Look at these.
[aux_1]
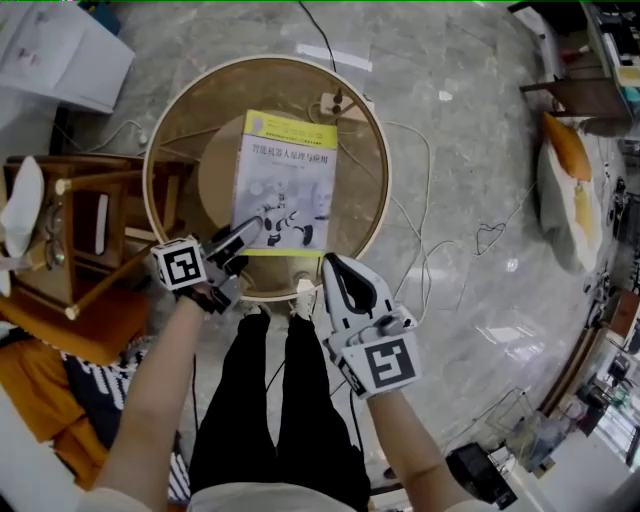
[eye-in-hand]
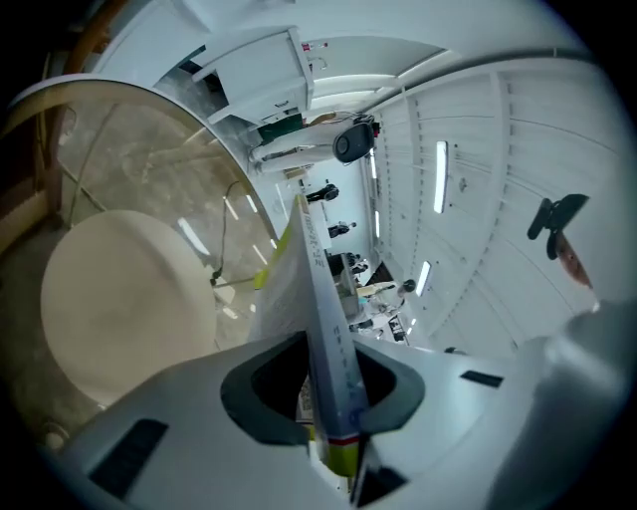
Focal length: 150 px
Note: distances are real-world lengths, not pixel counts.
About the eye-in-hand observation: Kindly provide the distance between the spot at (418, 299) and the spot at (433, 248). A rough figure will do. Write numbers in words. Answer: One hundred ninety-eight centimetres.
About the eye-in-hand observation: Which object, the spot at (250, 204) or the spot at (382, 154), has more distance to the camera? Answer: The spot at (382, 154).
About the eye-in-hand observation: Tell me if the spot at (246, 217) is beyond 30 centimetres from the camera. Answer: Yes.
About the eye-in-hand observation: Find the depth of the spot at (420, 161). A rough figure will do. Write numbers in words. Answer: Two hundred fifty-nine centimetres.
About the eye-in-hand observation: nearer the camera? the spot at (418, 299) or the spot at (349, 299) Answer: The spot at (349, 299).
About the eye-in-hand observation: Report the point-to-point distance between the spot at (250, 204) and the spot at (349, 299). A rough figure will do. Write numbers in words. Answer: One hundred sixty-one centimetres.
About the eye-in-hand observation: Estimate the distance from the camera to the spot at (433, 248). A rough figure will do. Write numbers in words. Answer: Three hundred three centimetres.
